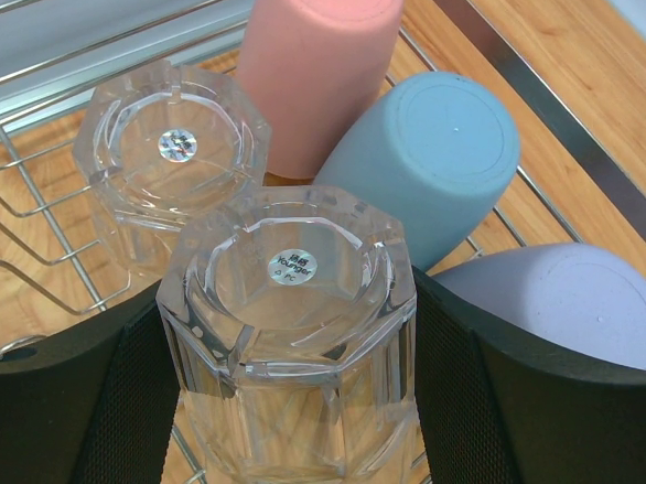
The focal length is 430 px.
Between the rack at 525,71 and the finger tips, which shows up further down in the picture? the finger tips
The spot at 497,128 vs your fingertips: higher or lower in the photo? higher
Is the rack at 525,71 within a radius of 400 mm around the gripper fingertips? yes
